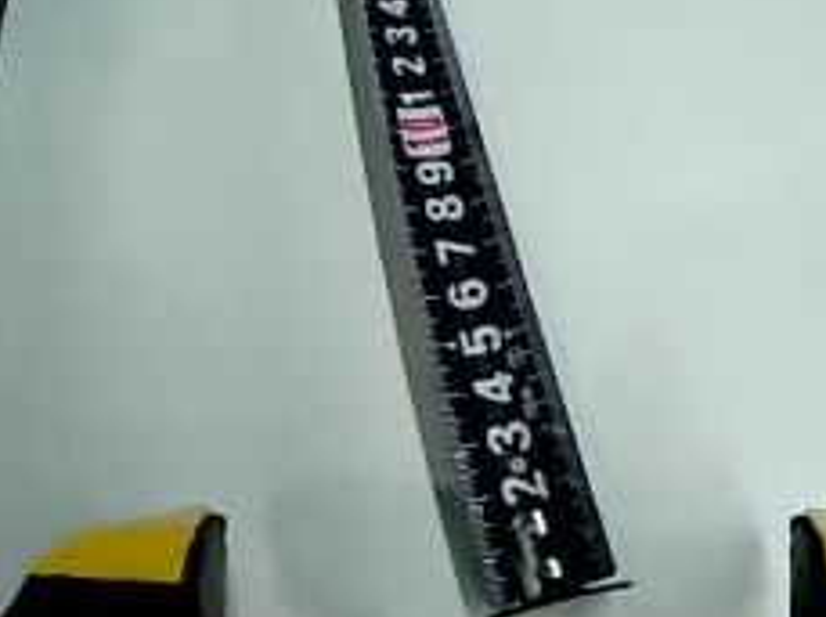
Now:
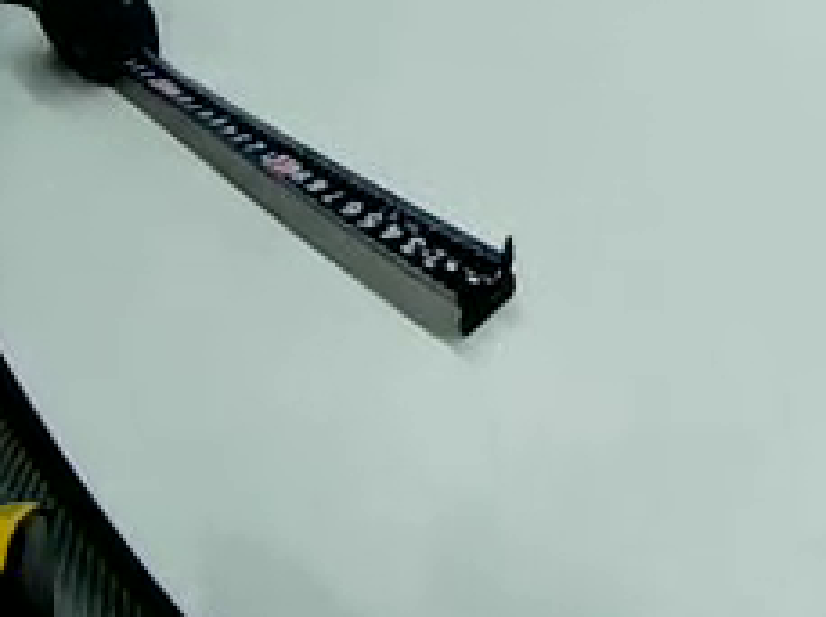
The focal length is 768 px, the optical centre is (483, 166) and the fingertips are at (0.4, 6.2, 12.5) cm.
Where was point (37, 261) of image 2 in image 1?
[90, 60]
